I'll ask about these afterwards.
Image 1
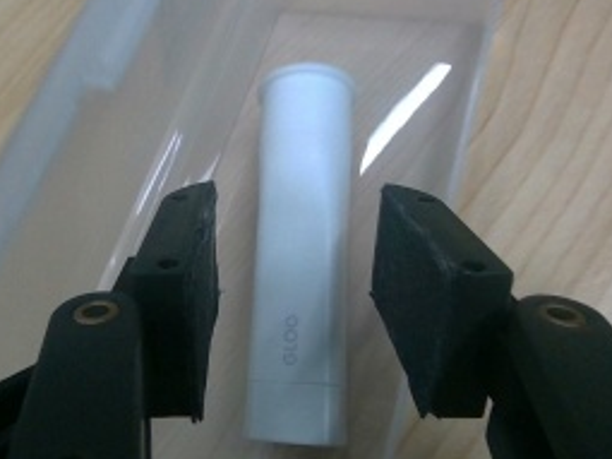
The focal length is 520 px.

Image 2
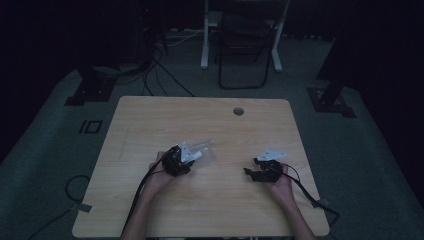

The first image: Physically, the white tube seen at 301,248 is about 0.10 meters in length.
